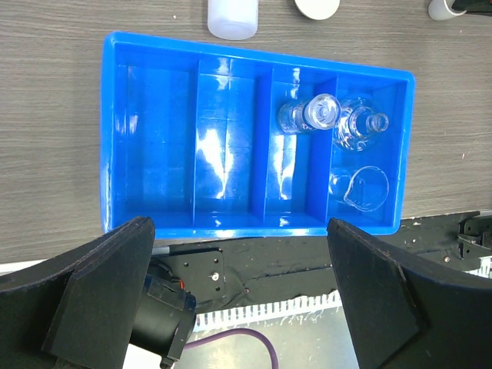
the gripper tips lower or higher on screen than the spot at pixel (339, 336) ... higher
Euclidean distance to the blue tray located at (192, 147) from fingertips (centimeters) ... 25.1
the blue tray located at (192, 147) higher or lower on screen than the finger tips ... higher
